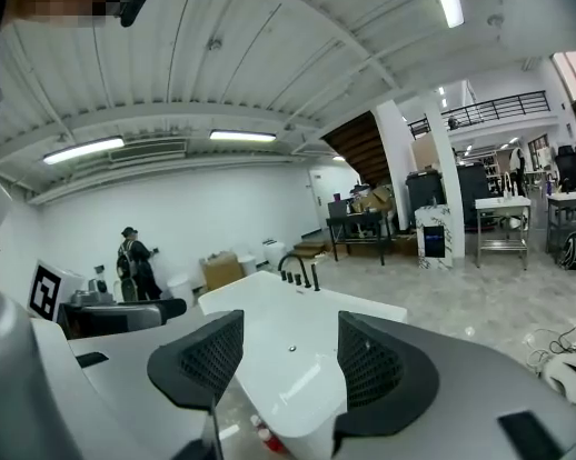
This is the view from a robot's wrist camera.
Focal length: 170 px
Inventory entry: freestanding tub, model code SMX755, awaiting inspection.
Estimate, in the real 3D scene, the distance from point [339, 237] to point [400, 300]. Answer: around 6.7 feet
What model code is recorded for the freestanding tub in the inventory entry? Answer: The recorded model code is SMX755.
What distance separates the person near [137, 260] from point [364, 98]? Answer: around 15.8 feet
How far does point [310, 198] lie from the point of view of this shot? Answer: around 17.4 feet
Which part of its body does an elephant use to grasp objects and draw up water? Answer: An elephant uses its trunk to grasp objects and draw up water.
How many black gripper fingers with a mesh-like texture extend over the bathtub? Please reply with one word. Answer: Two
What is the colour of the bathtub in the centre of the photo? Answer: The bathtub is white.
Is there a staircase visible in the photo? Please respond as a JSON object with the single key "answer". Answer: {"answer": "yes"}
